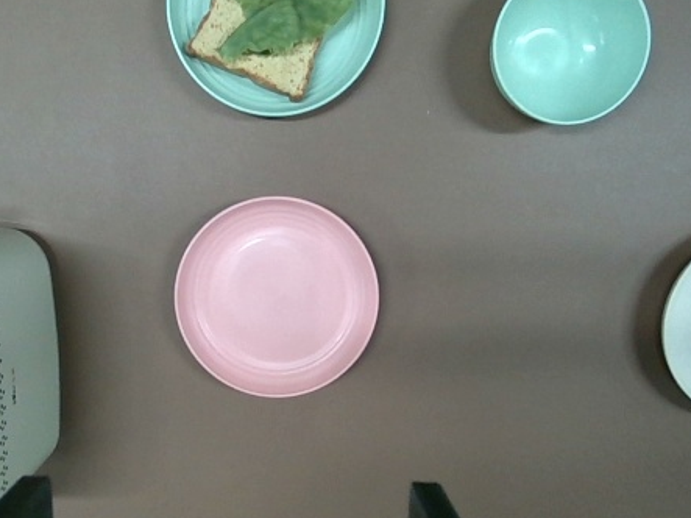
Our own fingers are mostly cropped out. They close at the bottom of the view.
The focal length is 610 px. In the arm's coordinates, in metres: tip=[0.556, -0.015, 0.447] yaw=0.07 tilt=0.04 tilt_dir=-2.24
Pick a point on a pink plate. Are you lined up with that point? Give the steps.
Pink plate: pixel (276, 287)
Where the gripper would land: (272, 296)
Offset right in the image ≈ 0.004 m
Offset up in the image ≈ 0.009 m
Image right, in the arm's axes = (cos(yaw), sin(yaw)) = (cos(0.07), sin(0.07)) = (0.998, 0.070)
Image up, in the arm's axes = (-sin(yaw), cos(yaw)) = (-0.070, 0.998)
Move = offset right × image right + offset up × image up = 0.004 × (0.998, 0.070) + 0.009 × (-0.070, 0.998) = (0.003, 0.009) m
New position = tip + move = (0.556, -0.015) + (0.003, 0.009) = (0.559, -0.006) m
Length of the move = √(0.003² + 0.009²) = 0.009 m
Lined up (within 0.02 m)? 0.009 < 0.02, so yes
